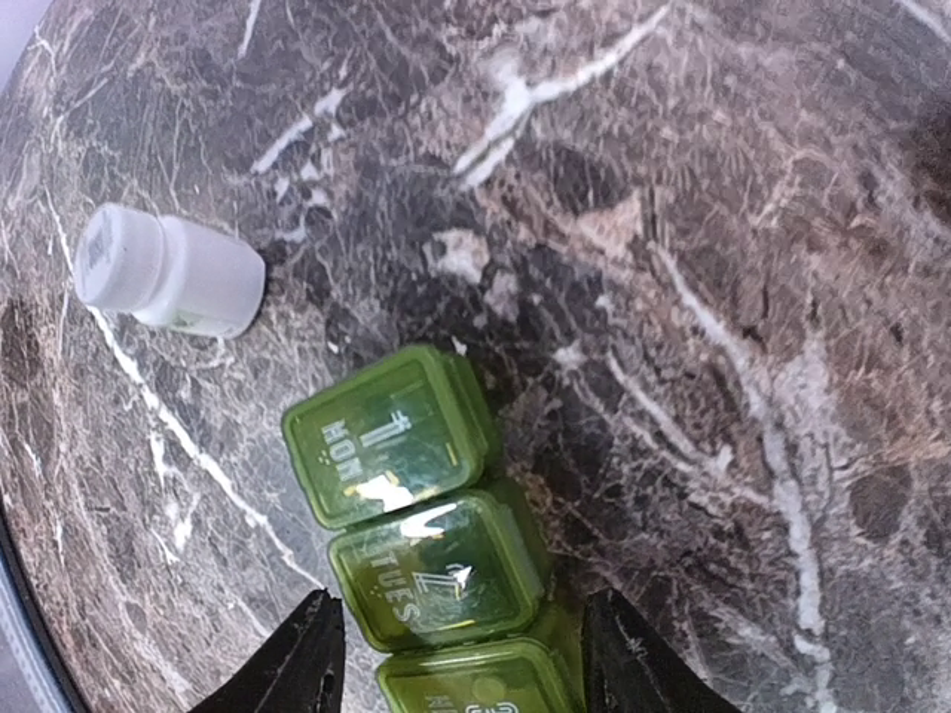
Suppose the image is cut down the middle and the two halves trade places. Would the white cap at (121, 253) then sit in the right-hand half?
yes
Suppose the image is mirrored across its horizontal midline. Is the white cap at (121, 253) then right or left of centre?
left
